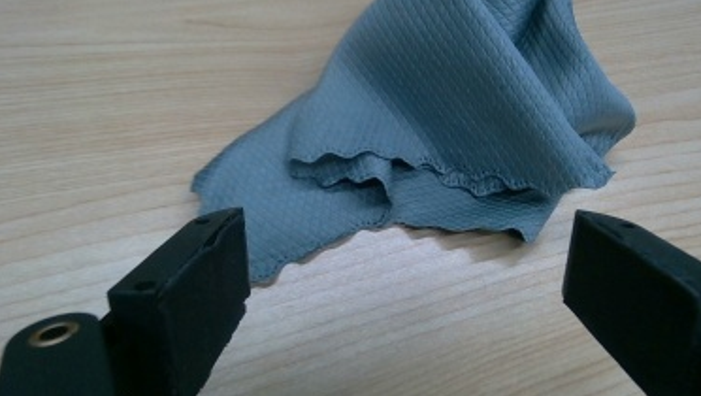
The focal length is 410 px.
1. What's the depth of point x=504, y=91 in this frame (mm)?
137 millimetres
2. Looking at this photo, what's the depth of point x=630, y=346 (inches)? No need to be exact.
3 inches
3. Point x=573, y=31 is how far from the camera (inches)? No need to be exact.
6 inches
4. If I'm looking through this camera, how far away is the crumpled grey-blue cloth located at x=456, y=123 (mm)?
151 millimetres
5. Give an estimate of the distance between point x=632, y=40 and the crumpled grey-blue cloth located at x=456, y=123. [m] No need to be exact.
0.16 metres
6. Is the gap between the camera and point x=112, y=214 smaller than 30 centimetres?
yes
